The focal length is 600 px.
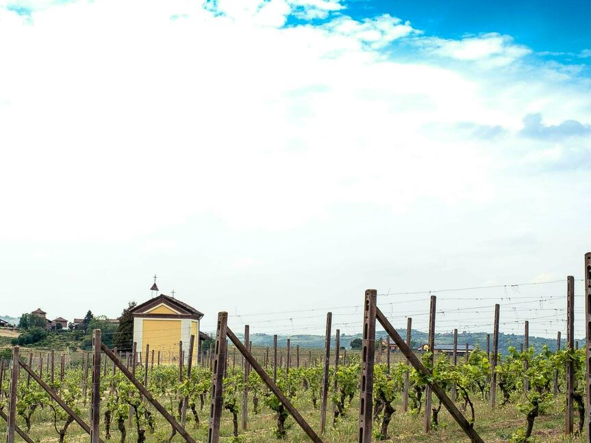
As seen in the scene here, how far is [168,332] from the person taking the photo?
59.1 metres

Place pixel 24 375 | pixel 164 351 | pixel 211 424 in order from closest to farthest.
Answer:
pixel 211 424
pixel 24 375
pixel 164 351

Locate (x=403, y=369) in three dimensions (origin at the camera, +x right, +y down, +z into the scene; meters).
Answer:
(3.08, 4.31, 17.35)

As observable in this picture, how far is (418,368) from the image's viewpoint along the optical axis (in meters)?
10.6

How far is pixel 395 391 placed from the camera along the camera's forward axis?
15891 mm

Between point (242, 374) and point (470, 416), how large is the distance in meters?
7.98

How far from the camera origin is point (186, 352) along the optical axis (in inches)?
2286

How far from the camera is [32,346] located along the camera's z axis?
2924 inches

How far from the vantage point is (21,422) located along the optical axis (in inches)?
976

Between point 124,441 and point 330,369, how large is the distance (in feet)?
22.5

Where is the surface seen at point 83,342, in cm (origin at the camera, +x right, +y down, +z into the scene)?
(-2526, 1455, 6936)

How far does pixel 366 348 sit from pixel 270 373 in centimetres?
1689

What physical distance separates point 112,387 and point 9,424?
16.9 feet

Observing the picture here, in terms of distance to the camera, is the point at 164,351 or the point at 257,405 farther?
the point at 164,351

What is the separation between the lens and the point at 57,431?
1857 centimetres

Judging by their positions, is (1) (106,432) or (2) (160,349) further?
(2) (160,349)

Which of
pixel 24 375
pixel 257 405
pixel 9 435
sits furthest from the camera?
pixel 24 375

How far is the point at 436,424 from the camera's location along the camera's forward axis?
1458cm

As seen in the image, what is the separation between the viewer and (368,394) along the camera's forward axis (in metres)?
9.99

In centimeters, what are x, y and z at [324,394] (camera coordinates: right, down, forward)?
(82, 494, 1690)

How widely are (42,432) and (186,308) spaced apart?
3930 centimetres

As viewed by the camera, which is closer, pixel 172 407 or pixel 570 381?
pixel 570 381

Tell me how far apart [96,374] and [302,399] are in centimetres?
1478
